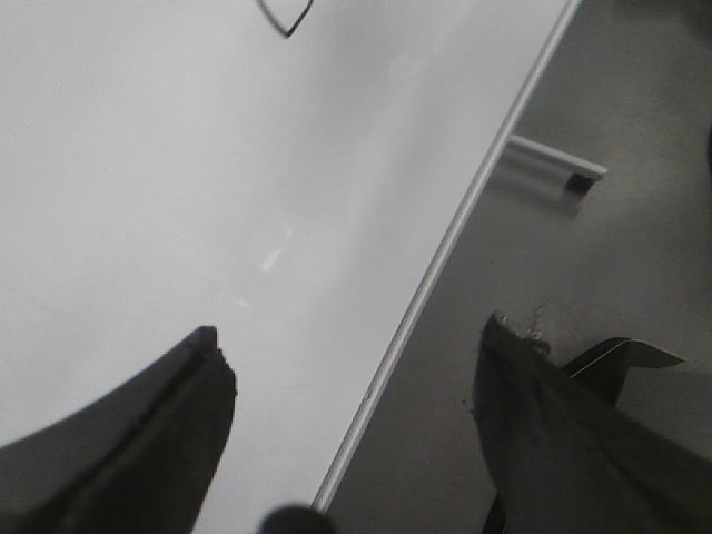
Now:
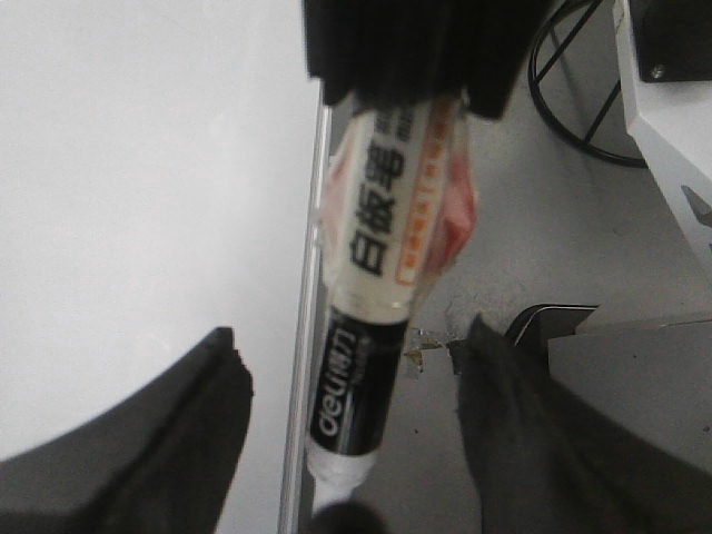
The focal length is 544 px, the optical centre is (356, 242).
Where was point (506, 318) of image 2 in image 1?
[592, 338]
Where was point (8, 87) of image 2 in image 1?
out of view
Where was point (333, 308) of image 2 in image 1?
moved
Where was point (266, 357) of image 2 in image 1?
[422, 227]
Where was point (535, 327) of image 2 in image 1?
[620, 354]
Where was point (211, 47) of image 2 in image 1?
out of view
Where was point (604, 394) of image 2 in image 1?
[673, 423]
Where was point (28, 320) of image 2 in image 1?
[299, 100]
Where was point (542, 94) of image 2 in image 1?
out of view
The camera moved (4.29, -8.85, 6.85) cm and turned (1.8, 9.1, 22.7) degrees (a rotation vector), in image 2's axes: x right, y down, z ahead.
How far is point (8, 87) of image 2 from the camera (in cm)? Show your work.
In image 1: out of view, so can't triangulate
Estimated depth: about 28.8 cm
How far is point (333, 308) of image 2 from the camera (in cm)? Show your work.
In image 1: it moved, so can't triangulate
Estimated depth: about 9.5 cm
